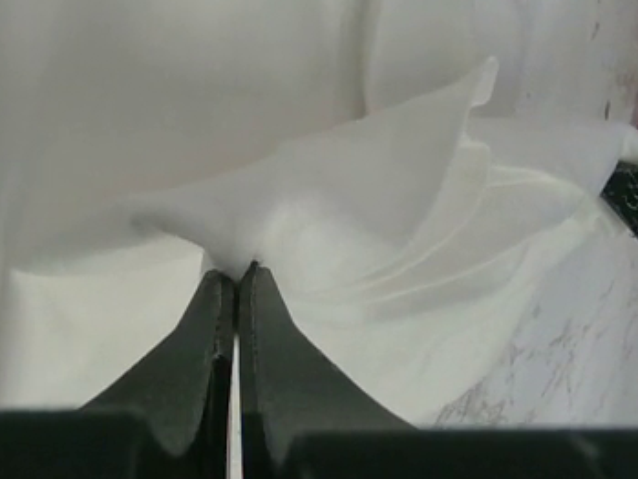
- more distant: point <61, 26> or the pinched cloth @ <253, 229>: point <61, 26>
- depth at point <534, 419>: 48.2 cm
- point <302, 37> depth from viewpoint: 23.5 cm
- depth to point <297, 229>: 16.7 cm
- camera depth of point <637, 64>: 42.3 cm
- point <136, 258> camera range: 20.9 cm
